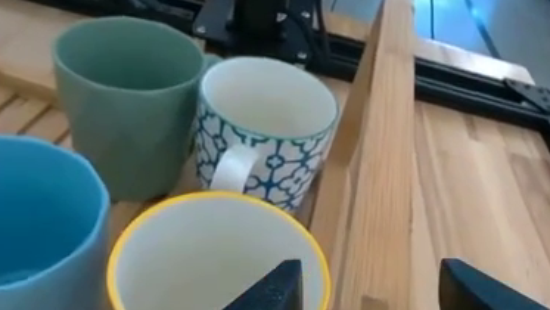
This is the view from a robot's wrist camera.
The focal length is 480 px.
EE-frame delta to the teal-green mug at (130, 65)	14.7 cm left, then 2.4 cm up, then 24.0 cm forward
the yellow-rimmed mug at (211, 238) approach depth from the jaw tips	10.0 cm
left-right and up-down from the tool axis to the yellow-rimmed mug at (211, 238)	6.4 cm left, then 3.8 cm down
